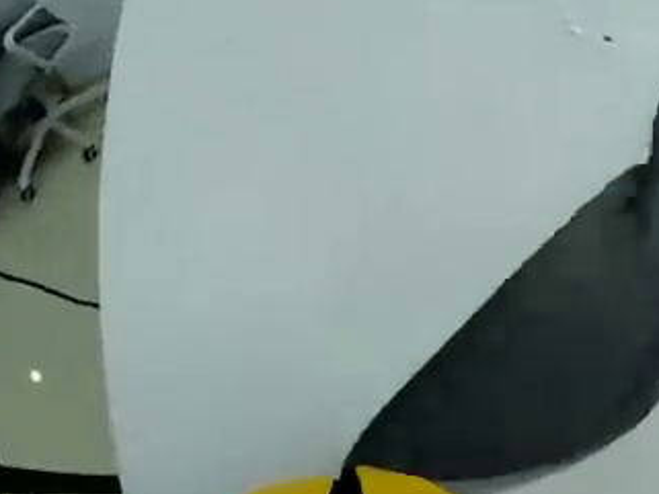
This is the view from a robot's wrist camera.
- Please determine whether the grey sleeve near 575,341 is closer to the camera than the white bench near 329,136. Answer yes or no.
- yes
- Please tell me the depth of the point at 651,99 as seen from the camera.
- 0.28 m
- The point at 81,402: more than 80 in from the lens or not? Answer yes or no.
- no
